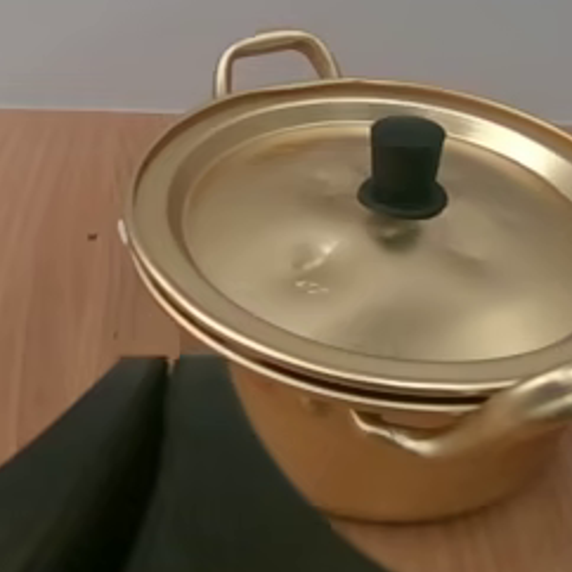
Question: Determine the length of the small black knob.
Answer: 3.2 centimeters.

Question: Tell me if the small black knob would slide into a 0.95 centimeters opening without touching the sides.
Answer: No.

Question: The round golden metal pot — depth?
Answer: 24.5 centimeters.

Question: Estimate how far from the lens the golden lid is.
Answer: 27.3 centimeters.

